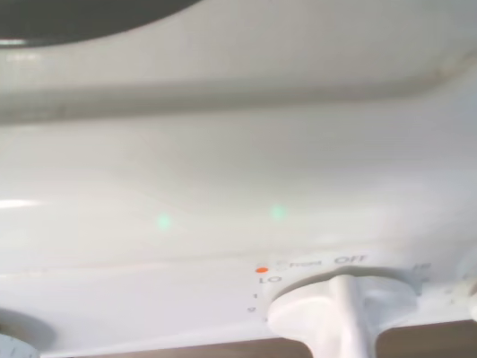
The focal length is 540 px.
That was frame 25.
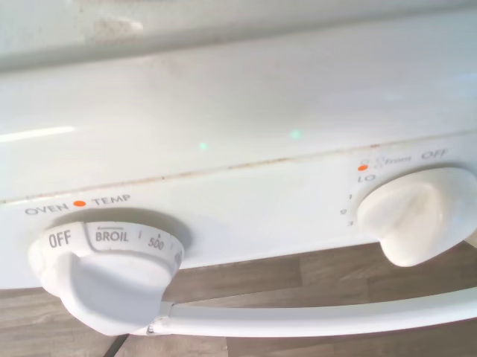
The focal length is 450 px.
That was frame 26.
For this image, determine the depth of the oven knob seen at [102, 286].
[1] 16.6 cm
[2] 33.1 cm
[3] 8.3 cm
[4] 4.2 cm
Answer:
1
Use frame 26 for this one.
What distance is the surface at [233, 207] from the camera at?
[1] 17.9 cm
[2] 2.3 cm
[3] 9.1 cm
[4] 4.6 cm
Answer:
1
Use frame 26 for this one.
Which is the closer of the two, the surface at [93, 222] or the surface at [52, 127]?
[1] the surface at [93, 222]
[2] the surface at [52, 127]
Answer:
2
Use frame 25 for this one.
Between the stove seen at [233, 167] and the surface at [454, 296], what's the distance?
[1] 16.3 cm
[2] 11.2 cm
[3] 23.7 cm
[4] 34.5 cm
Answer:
2
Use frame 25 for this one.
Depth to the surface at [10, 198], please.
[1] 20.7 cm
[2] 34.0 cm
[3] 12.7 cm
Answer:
3
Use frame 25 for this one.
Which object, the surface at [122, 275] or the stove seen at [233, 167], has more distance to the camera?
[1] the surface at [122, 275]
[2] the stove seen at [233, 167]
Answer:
1
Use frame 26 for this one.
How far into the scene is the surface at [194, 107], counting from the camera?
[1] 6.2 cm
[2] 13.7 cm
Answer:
2
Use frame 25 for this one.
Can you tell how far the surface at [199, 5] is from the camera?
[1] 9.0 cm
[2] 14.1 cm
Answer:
2
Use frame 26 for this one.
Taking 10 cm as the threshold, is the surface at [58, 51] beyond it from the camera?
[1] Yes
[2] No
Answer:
1
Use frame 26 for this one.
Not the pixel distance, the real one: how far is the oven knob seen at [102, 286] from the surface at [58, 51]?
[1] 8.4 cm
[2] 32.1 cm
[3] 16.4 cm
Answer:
1
